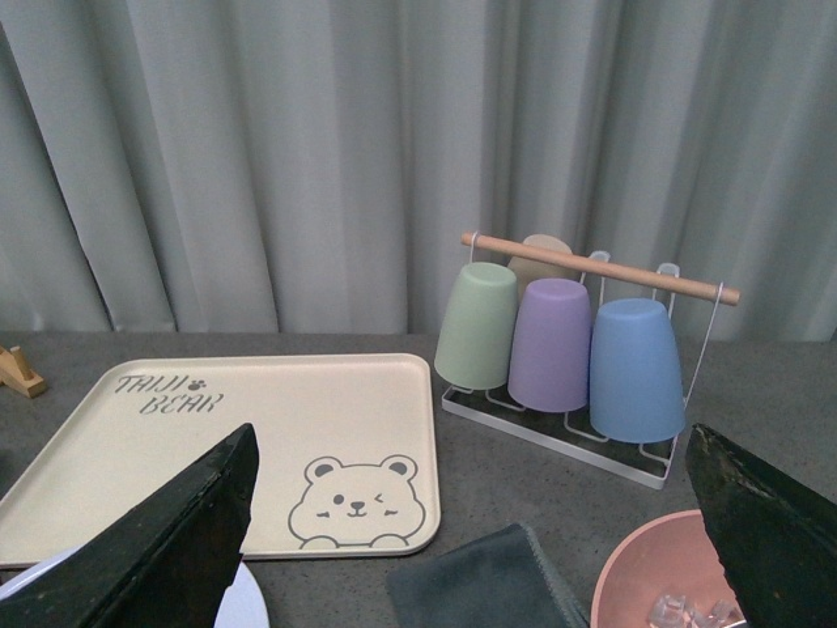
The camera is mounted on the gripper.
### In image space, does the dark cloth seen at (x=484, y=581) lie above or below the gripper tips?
In the photo, the dark cloth seen at (x=484, y=581) is below the gripper tips.

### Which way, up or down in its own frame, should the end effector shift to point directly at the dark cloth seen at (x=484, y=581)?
Move down.

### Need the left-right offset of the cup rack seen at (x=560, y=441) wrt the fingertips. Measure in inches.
It's 5.0 in right.

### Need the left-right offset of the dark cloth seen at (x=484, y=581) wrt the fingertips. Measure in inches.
It's 1.5 in right.

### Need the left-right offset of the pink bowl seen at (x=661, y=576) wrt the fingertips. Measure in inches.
It's 5.7 in right.

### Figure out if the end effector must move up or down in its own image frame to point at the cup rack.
Down, as the camera sees it.

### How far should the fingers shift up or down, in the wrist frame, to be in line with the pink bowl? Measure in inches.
Shift 9.2 in down to line up.

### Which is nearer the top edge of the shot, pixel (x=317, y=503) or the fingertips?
The fingertips are closer to the top edge than pixel (x=317, y=503).

